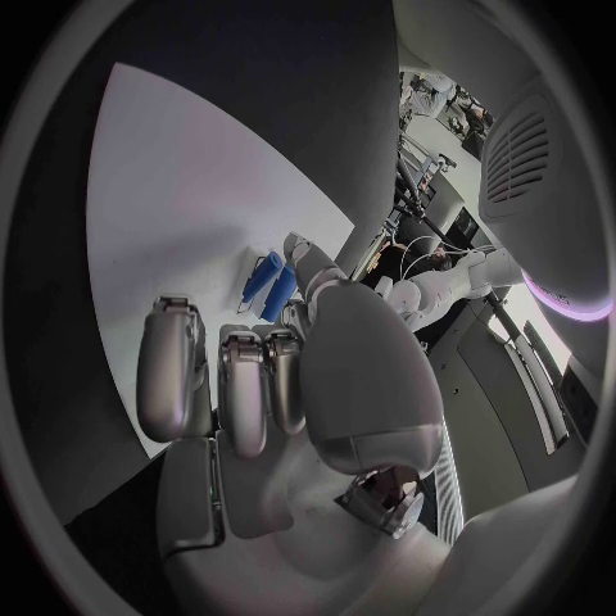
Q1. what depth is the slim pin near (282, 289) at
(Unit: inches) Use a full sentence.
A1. From the lens, the slim pin near (282, 289) is about 7.0 in away.

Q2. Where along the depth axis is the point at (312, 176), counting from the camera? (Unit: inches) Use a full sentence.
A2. The range from the camera to the point at (312, 176) is 5.9 in.

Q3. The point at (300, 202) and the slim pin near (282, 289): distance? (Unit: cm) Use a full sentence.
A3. The actual distance between the point at (300, 202) and the slim pin near (282, 289) is close to 7.3 cm.

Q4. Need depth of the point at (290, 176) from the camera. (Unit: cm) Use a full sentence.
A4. In this image, the depth of the point at (290, 176) is roughly 12.4 cm.

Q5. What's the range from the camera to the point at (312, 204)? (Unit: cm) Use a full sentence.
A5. The estimated depth of the point at (312, 204) from the camera is 17.4 cm.

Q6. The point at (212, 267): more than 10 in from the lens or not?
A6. no

